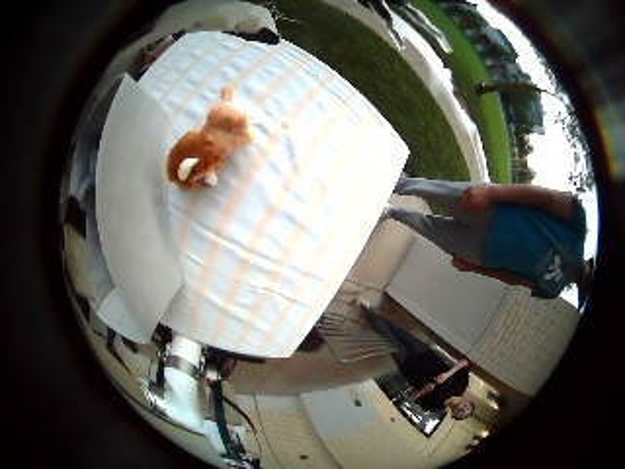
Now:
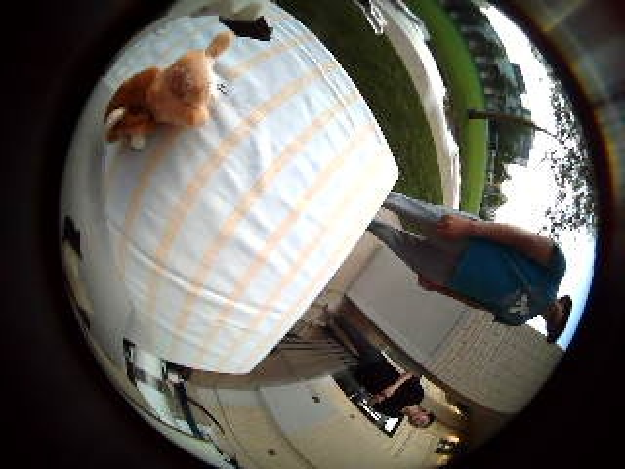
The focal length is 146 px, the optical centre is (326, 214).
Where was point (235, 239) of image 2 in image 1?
[282, 210]
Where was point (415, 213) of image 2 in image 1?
[439, 193]
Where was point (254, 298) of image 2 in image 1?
[299, 265]
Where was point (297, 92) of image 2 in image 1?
[312, 100]
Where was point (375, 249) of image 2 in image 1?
[410, 242]
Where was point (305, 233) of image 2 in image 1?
[336, 204]
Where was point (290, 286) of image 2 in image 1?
[328, 253]
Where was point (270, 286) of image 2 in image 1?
[312, 253]
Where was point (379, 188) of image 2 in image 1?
[393, 165]
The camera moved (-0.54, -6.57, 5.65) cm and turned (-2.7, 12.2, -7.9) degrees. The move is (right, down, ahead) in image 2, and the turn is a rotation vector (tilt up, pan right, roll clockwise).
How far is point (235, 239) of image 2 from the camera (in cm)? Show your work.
Same point in image 1: (282, 210)
Lens distortion: too large to triangulate
Depth by eye ≈ 17.5 cm
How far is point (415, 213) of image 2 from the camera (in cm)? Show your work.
Same point in image 1: (439, 193)
Lens distortion: too large to triangulate
Depth by eye ≈ 71.7 cm
